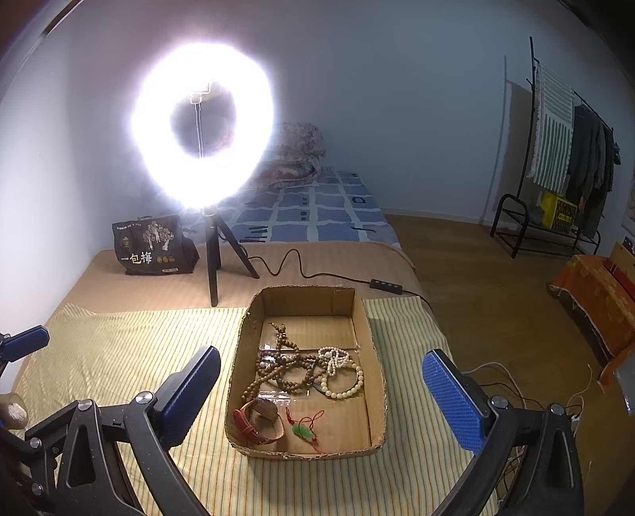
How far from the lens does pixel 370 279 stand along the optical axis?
0.540m

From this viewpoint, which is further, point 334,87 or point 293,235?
point 334,87

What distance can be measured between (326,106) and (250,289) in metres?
1.404

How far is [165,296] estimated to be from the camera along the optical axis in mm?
474

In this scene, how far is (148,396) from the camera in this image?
6.5 cm

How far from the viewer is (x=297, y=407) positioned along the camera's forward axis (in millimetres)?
291

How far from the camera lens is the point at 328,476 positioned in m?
0.217

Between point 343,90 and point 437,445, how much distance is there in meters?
1.750

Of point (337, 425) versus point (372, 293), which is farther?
point (372, 293)

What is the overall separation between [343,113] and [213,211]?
136.9cm

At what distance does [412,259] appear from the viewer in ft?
4.123

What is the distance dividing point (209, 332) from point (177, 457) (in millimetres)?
232

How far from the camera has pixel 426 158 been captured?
1504 mm

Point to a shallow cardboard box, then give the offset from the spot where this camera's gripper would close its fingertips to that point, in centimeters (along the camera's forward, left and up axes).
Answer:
[305,301], offset (28.9, 2.5, -0.8)

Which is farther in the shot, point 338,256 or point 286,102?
point 286,102

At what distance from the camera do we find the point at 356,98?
1.277 metres

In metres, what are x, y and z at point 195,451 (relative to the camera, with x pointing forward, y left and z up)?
(0.225, 0.161, -0.228)

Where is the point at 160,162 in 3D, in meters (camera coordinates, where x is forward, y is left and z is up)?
(0.346, 0.295, 0.211)

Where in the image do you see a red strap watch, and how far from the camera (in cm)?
[258, 420], 26.8 cm
